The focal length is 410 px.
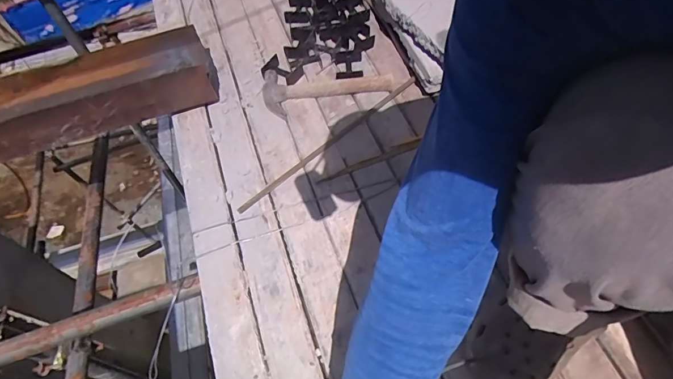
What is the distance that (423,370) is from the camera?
14.69 inches

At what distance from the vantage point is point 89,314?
850 millimetres

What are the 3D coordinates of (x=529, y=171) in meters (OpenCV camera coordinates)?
(0.125, -0.011, 0.266)

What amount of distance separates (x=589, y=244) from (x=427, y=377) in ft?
0.684

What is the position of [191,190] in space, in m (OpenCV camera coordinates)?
(-0.293, 0.002, 0.832)

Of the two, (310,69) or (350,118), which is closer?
(350,118)

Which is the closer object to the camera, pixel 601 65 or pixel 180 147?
pixel 601 65

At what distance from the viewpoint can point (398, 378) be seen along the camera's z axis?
36.9cm

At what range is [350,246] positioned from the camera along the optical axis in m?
0.733

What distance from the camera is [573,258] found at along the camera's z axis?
251mm

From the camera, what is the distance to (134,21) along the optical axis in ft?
6.829

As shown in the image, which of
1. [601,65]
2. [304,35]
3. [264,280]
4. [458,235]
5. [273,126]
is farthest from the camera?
[304,35]

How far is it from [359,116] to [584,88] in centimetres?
67.7

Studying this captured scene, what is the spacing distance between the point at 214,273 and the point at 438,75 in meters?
0.602

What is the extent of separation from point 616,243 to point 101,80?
1067 millimetres

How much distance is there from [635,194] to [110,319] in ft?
3.043

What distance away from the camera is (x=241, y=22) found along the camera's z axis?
114.7 centimetres

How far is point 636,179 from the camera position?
20.2cm

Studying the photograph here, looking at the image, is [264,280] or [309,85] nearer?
[264,280]

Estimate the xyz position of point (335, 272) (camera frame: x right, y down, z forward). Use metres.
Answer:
(-0.001, 0.143, 0.711)

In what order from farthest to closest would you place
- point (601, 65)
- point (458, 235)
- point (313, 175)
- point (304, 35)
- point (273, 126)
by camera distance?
point (304, 35)
point (273, 126)
point (313, 175)
point (458, 235)
point (601, 65)

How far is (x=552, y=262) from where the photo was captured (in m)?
0.269

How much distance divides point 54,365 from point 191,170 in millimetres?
678
